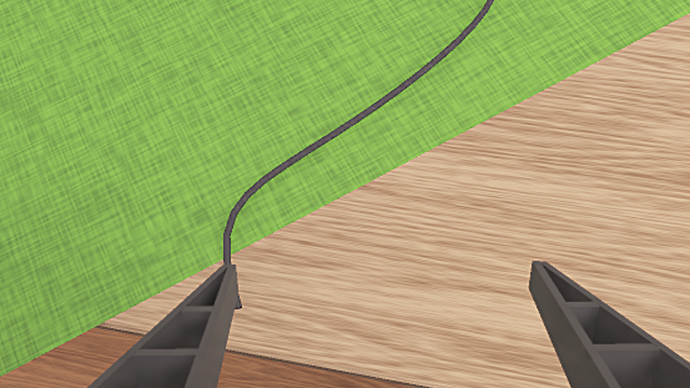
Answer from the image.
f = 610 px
1. To grab pixel (333, 367), do I steer left or right?
left
2. how should the end effector move to reach pixel (505, 327), relative to itself
(Unit: mm) Leave out the unit. Use signs: + is right and down and forward.
[81, 129, 143]
3. Figure out if the end effector must move up or down in its own image frame to point at pixel (261, 278).
down
4. Tell me the sideways offset of pixel (261, 278) relative to the end effector. (Unit: mm) Leave out the unit. Positive means right.
-58
